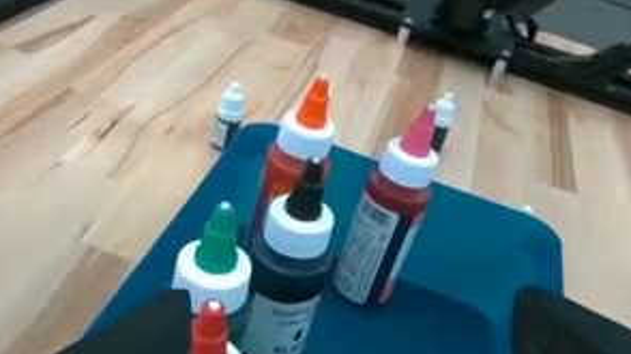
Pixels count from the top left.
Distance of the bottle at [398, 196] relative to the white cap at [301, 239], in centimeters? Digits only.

9.2

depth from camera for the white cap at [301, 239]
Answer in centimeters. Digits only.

27.9

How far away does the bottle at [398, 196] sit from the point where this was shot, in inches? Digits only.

13.9

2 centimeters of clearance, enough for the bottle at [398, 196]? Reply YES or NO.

NO

